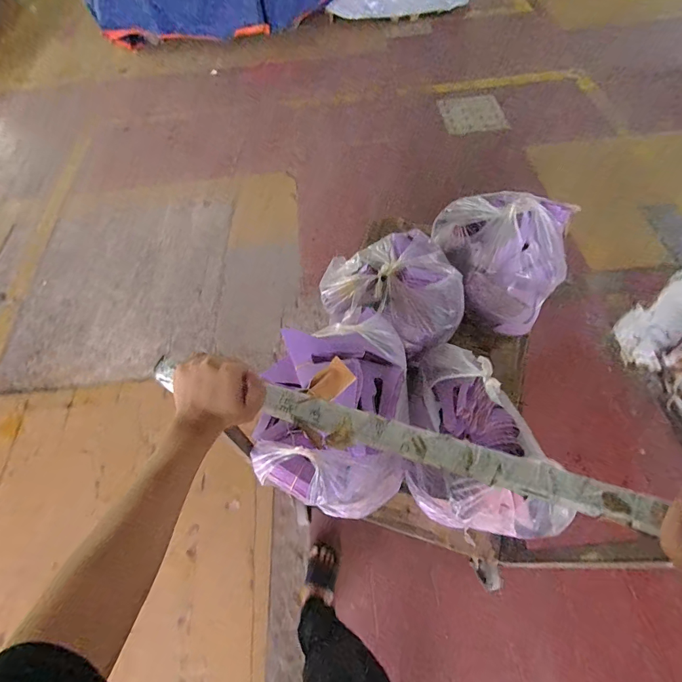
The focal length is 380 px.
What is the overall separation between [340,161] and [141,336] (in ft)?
5.347

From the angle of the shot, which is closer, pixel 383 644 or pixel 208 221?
pixel 383 644

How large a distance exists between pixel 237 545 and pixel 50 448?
3.113 ft

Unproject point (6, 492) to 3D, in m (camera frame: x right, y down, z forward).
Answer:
(-1.355, 0.615, 1.526)

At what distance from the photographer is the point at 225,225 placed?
7.032ft

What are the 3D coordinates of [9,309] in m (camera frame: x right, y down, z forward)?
(-1.742, -0.164, 1.981)

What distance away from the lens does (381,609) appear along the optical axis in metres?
1.314

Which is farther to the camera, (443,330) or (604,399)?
(604,399)

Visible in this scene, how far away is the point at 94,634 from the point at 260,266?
1.738 meters

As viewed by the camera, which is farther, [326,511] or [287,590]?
[287,590]

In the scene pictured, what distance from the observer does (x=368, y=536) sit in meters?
1.383

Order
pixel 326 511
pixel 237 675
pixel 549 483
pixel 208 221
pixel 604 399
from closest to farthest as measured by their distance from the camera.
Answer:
pixel 549 483 < pixel 326 511 < pixel 237 675 < pixel 604 399 < pixel 208 221

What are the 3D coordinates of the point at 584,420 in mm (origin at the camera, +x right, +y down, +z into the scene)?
(1100, 357, 1702)

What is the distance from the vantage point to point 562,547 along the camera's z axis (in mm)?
841

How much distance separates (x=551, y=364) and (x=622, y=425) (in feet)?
1.471

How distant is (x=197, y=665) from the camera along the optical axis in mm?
1196

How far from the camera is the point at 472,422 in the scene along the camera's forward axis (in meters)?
0.967

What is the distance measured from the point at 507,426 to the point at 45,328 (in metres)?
2.156

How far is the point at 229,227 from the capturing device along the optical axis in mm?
2123

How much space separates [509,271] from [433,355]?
0.380 metres

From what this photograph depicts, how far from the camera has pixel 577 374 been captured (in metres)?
1.798

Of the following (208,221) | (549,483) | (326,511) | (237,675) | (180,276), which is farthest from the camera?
(208,221)

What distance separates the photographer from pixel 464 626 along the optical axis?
120.6 centimetres
